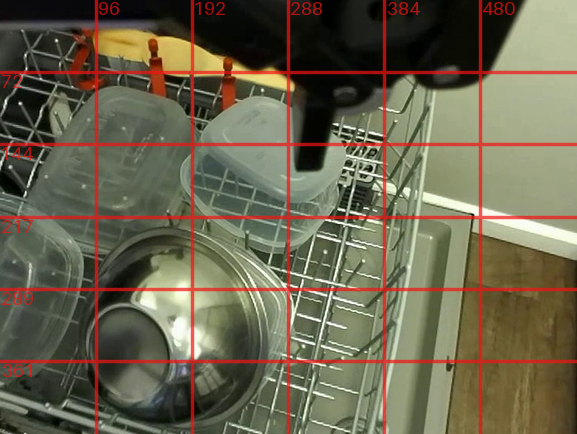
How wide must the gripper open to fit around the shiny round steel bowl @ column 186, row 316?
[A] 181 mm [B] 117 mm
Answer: [A]
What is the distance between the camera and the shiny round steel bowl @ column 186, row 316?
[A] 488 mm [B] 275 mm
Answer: [A]
